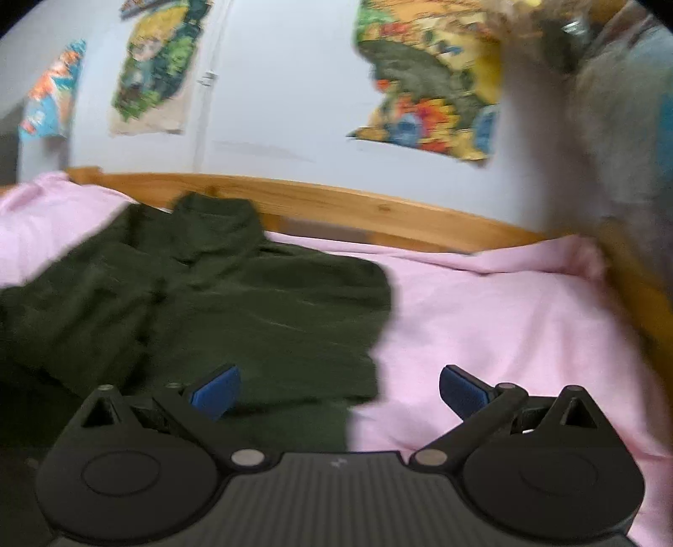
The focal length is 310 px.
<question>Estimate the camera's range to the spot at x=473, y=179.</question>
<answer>About 0.490 m.</answer>
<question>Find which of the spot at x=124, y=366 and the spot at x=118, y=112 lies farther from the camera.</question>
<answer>The spot at x=118, y=112 is deeper.</answer>
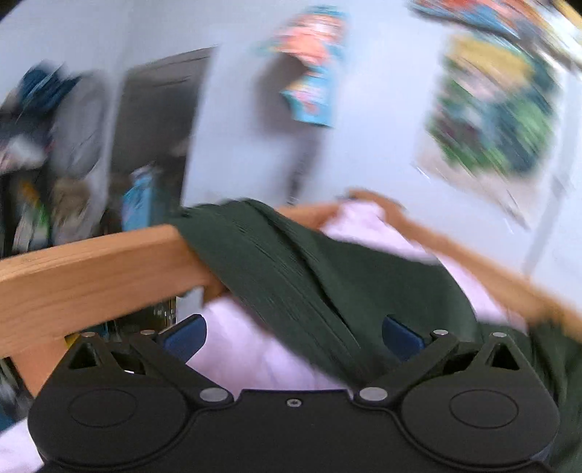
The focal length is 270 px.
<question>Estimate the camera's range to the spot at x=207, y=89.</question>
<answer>About 0.822 m.</answer>
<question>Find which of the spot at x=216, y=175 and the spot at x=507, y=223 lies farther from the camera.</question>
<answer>The spot at x=216, y=175 is deeper.</answer>
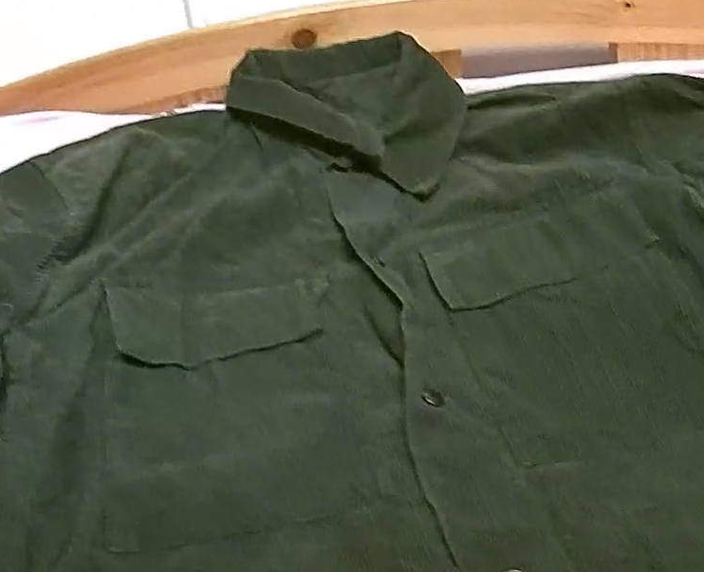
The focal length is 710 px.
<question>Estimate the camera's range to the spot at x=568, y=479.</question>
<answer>About 0.329 m.</answer>
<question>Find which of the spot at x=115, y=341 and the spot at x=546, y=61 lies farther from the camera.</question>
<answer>The spot at x=546, y=61 is deeper.</answer>
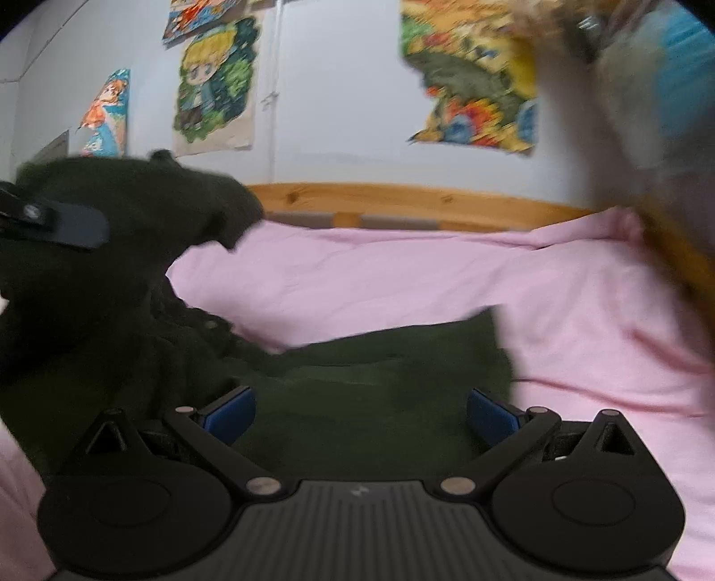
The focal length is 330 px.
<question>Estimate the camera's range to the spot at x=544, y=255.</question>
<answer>About 0.426 m.</answer>
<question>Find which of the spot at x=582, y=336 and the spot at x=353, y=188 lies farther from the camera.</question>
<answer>The spot at x=353, y=188 is deeper.</answer>
